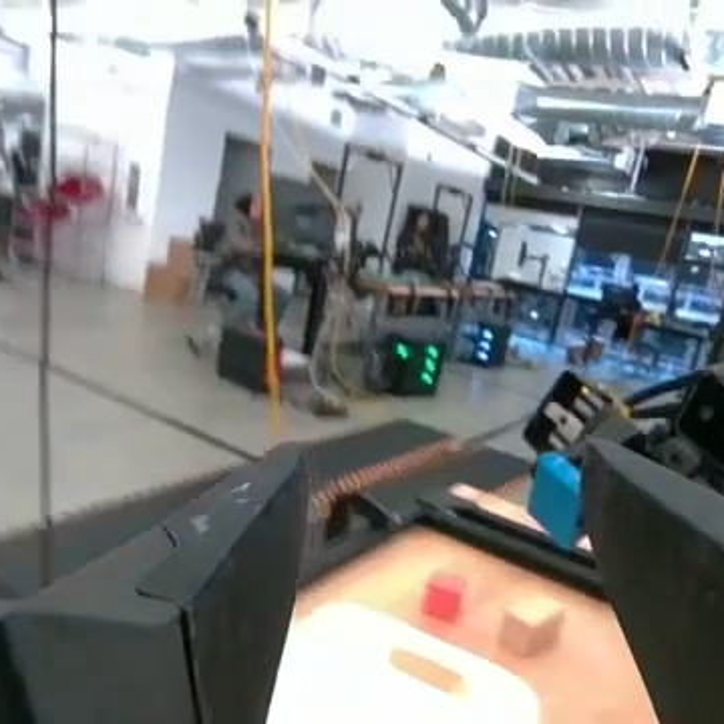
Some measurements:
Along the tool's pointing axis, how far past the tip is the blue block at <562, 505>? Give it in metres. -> 0.223
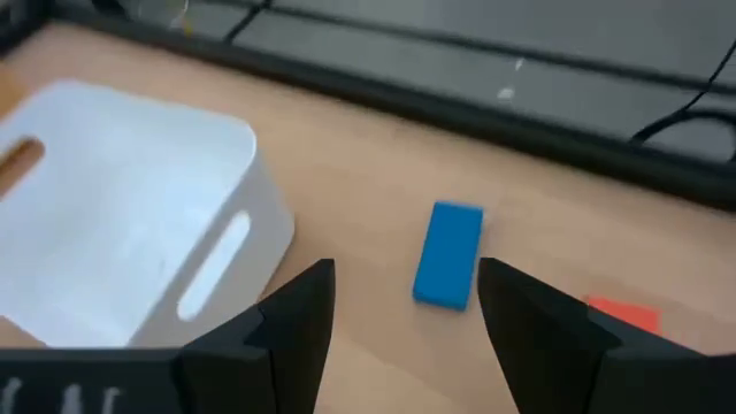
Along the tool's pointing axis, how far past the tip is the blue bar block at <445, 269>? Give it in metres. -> 0.083
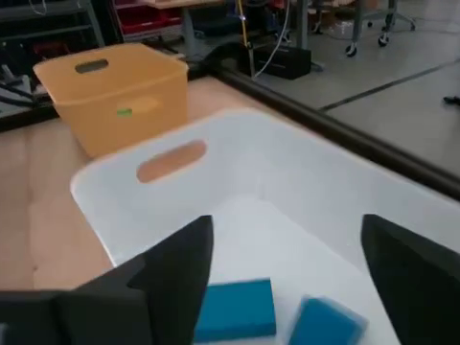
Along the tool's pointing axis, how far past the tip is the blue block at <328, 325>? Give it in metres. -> 0.035
